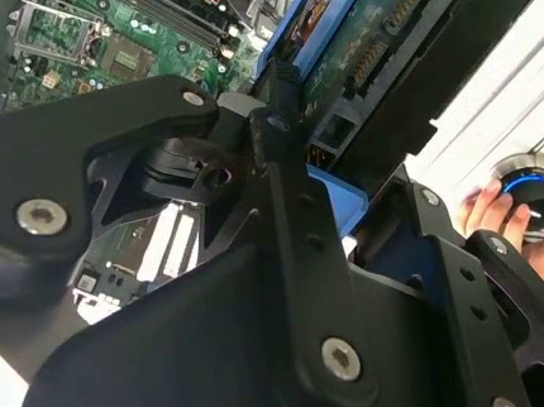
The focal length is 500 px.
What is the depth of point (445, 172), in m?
0.528
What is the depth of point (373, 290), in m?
0.087
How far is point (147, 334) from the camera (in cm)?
6.3
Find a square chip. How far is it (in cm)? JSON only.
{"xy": [127, 60], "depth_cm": 45.0}
